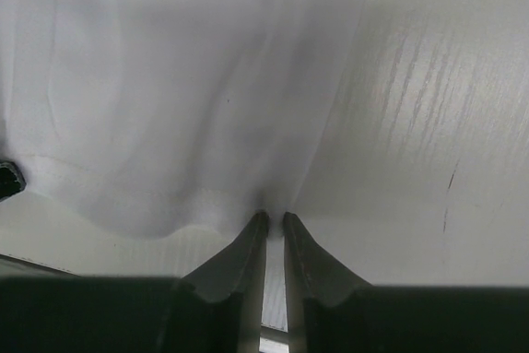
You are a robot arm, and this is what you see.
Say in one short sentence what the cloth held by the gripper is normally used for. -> A cloth like this is normally used for wiping or drying things.
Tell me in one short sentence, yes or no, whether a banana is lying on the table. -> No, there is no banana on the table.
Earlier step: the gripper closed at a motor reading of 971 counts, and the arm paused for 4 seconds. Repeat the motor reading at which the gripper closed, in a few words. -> 971 counts
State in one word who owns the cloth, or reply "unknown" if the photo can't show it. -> Unknown
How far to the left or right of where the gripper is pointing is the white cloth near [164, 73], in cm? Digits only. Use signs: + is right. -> -4.6
